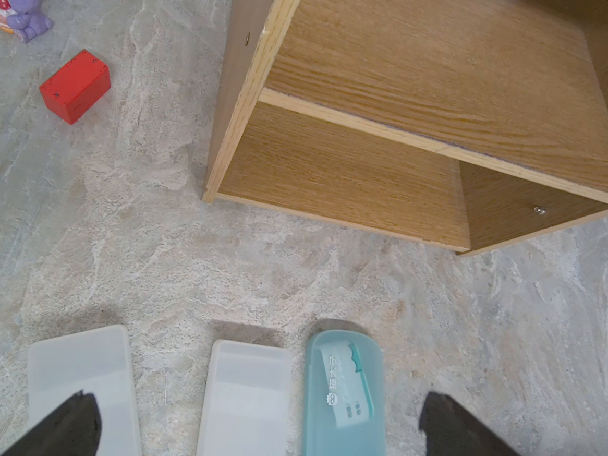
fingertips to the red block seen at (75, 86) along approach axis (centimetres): 26.3
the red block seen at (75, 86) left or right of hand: left
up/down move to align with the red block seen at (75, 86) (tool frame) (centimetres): up: 3.6
